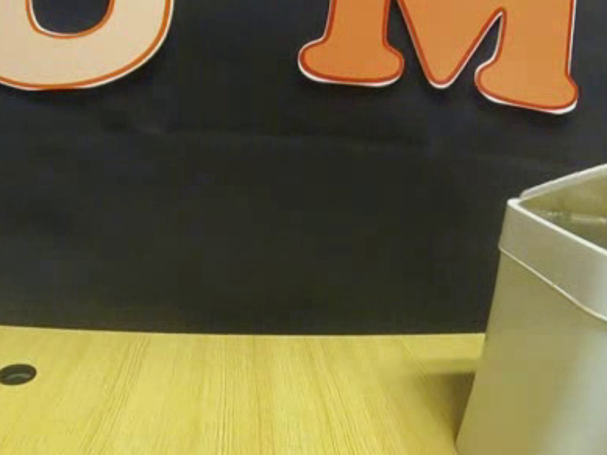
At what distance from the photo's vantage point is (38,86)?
18.07 inches

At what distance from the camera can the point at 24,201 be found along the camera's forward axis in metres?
0.510

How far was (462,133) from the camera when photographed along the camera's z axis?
0.578 m

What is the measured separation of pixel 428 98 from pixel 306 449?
45.7 centimetres

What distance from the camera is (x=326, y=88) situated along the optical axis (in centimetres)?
52.9

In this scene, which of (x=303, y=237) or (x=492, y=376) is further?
(x=303, y=237)

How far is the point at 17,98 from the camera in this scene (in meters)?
0.463

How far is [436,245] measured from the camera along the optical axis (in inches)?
25.04

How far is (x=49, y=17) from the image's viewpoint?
432mm

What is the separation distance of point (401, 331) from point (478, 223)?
203 millimetres

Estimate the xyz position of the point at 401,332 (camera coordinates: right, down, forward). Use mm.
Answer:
(144, 167, 690)

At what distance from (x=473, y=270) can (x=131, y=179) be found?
1.515ft

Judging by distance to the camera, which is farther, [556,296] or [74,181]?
[74,181]

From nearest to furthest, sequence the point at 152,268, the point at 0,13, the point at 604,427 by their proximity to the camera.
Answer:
the point at 604,427 → the point at 0,13 → the point at 152,268

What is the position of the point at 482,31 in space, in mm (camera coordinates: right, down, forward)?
(217, -263, 522)

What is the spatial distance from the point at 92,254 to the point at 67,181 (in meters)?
0.107

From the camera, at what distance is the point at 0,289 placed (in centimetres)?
54.3

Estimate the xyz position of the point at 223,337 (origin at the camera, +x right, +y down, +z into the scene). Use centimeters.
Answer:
(-10.7, 16.9, 65.5)

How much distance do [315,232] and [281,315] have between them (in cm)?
13.8

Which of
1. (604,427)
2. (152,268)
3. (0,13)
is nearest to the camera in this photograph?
(604,427)

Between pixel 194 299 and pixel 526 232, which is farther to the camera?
pixel 194 299

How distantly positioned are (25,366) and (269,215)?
14.61 inches

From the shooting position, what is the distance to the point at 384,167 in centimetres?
58.0
